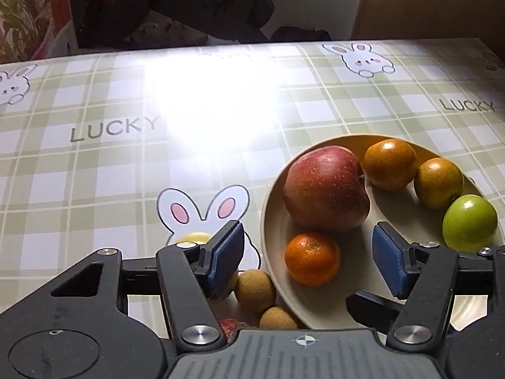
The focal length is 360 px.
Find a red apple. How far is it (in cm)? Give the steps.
Position in the image: (325, 197)
Edge pixels: (315, 149), (333, 231)
Apparent span = sqrt((333 - 315)^2 + (231 - 149)^2) = 84 px
Physical span ≈ 5.8 cm
Distance from the camera = focal length * physical span / apparent span = 360 * 5.8 / 84 = 24.9 cm
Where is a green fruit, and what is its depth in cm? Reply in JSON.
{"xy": [470, 221], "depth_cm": 25.1}
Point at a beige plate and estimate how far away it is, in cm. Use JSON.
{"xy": [320, 308], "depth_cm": 22.6}
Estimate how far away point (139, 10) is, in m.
1.021
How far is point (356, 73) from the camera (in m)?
0.441
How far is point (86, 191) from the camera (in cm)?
25.8
